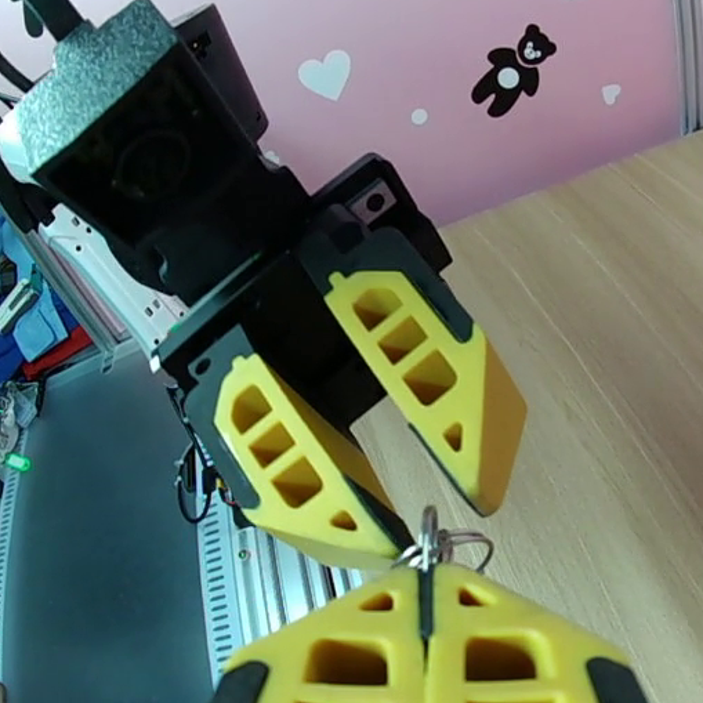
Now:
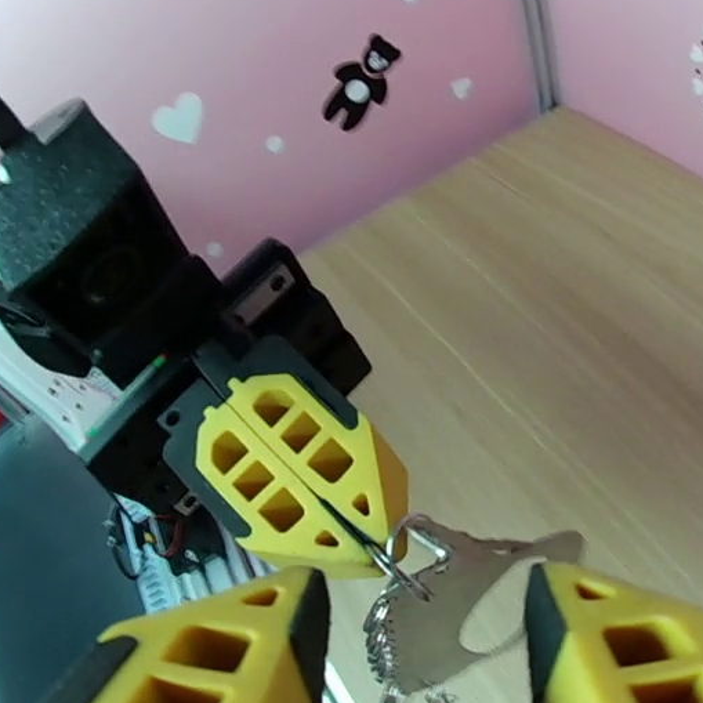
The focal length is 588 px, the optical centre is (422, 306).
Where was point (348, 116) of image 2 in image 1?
[496, 102]
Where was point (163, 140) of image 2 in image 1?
[307, 92]
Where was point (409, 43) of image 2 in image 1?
[564, 39]
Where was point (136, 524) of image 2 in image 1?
[208, 467]
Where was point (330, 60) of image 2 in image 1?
[486, 44]
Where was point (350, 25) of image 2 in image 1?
[508, 12]
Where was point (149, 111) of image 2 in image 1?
[297, 62]
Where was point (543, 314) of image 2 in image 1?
[667, 327]
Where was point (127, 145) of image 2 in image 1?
[269, 92]
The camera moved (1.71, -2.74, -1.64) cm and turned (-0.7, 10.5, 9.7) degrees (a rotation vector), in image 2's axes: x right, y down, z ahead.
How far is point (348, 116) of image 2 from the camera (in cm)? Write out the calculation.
Match in image 1: (496, 102)
Lens distortion: too large to triangulate
Estimated depth ≈ 79.5 cm
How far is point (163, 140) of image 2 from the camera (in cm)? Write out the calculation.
Match in image 1: (307, 92)
Lens distortion: too large to triangulate
Estimated depth ≈ 67.0 cm
